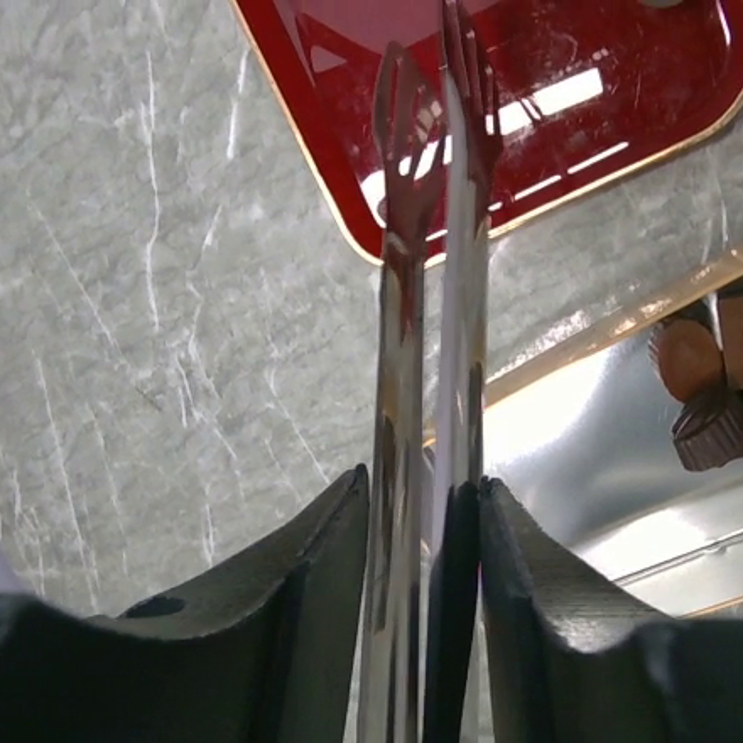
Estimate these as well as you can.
Query: Judging by the image, which way, down or up, should the red tray at (640, 85) go to reach the tin at (590, 507)?
Result: down
Query: Which horizontal direction in the frame should the gripper slide to line up with the tin at (590, 507)?
Result: right
Query: Is the red tray at (640, 85) positioned on the right of my jaws? Write 1 for yes and 0 for no.
Result: 1
